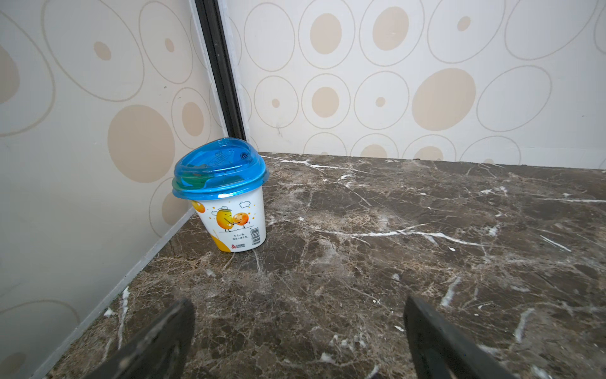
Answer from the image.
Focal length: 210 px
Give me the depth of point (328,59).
Around 41.1 centimetres.
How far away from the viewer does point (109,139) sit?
Around 26.7 centimetres.
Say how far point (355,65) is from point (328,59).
Around 5.4 centimetres.
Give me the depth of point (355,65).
Around 40.6 centimetres.
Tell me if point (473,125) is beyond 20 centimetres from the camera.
Yes.
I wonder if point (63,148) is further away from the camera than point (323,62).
No.
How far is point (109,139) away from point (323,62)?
Around 36.5 centimetres.
